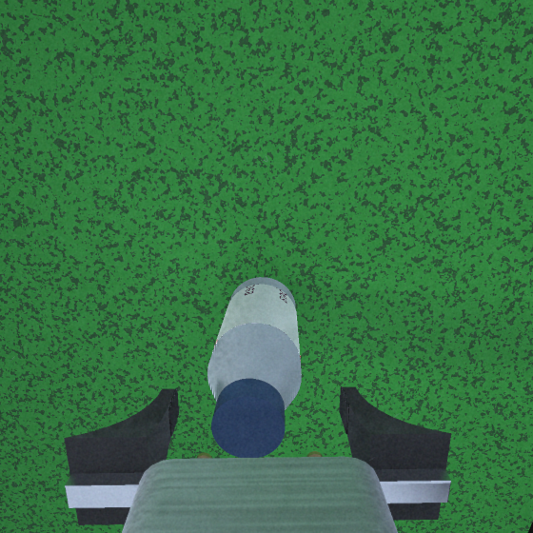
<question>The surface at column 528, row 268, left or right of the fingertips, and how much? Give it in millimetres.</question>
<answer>179 millimetres right.</answer>
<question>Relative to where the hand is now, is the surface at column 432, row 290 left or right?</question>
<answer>Right.</answer>
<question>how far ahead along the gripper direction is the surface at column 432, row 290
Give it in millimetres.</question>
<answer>106 millimetres.</answer>
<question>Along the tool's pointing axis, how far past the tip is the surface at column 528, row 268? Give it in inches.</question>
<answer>4.1 inches.</answer>
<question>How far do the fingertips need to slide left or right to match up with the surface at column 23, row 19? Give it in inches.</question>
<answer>5.4 inches left.</answer>
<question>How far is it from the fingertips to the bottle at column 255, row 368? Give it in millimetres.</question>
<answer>13 millimetres.</answer>
